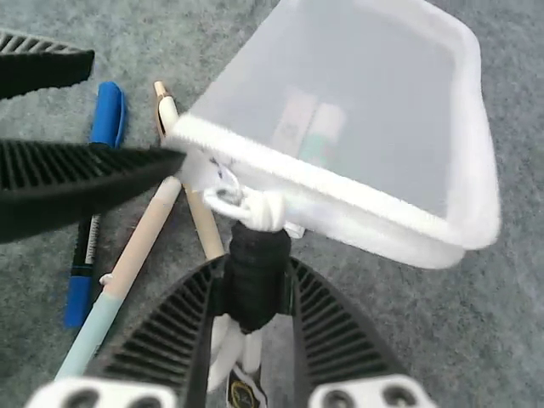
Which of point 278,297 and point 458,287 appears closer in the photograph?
point 278,297

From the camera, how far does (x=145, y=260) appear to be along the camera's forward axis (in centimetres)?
21.5

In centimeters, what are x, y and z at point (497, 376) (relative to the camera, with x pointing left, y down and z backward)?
(-12.1, 9.7, -21.4)

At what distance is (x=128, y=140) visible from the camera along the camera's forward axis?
23.4cm

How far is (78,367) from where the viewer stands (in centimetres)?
18.9

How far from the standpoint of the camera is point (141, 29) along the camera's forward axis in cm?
25.8

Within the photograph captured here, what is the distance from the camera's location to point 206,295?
0.109m

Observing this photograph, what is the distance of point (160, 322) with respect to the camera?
0.312 feet

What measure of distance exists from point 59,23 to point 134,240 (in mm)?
160

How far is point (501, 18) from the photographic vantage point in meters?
0.300

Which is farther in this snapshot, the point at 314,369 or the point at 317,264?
the point at 317,264

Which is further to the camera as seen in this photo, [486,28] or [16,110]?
[486,28]

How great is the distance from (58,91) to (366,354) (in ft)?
0.794

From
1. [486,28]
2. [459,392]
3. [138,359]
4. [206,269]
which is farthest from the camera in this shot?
[486,28]

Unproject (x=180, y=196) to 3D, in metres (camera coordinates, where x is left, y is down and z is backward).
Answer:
(0.059, -0.004, -0.226)

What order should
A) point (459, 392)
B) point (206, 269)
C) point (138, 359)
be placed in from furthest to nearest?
point (459, 392) → point (206, 269) → point (138, 359)

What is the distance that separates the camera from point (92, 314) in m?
0.197

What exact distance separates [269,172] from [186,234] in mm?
109

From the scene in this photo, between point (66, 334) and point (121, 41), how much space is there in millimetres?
183

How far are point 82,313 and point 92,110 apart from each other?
0.121 meters

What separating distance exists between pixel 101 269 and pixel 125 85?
0.116 metres

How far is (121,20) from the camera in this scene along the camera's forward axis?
0.848ft

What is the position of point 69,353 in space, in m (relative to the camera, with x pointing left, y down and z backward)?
(0.104, 0.074, -0.190)
